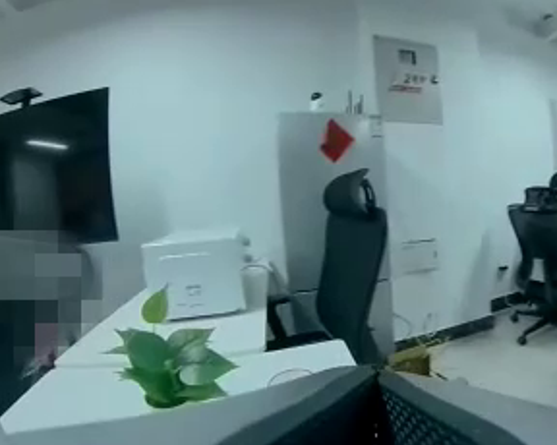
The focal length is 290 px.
**Question:** Depth estimate for point (331,122), please.
**Answer:** 128 cm

**Question:** Depth estimate for point (472,47), please.
**Answer:** 160 cm

**Question:** Depth estimate for point (277,273), please.
**Answer:** 180 cm

**Question:** Depth estimate for point (496,37), please.
**Answer:** 173 cm

**Question:** Depth estimate for point (424,262), please.
**Answer:** 167 cm

**Question:** Depth estimate for point (188,128), please.
**Answer:** 178 cm

**Question:** Let me know the depth of point (403,117).
**Answer:** 161 cm

**Question:** how far is point (472,47) from point (496,37) in real life
**Answer:** 49 cm

